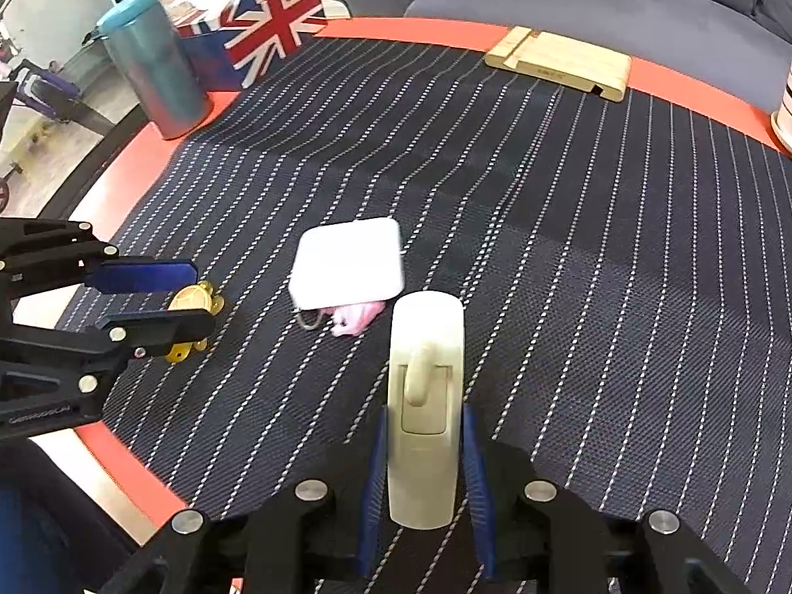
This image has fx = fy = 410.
Does the cream plastic wall hook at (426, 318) have a width below 2 inches?
Answer: Yes.
If the robot picked up the pink charm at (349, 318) and carried it to the cream plastic wall hook, would that object end up farther from the camera or closer to it than where it started?
Answer: Closer.
